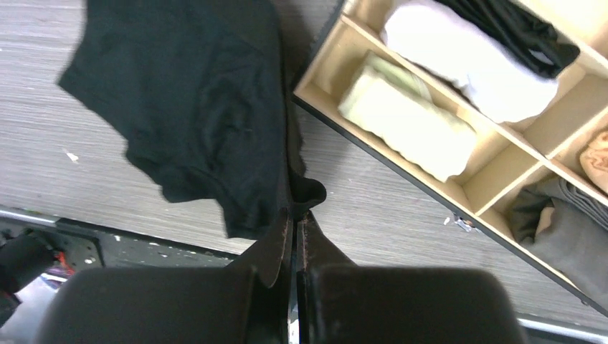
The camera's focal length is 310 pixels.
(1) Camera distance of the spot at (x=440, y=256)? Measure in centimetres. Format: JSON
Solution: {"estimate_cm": 31.1}
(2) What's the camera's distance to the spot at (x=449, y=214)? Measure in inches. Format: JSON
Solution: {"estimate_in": 11.4}
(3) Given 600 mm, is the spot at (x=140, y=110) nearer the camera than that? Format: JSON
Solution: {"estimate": true}
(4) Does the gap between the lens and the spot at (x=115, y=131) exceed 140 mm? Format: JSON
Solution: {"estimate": true}
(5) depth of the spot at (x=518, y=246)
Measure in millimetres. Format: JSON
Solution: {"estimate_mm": 236}
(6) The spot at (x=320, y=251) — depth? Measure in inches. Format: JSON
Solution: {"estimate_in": 3.6}
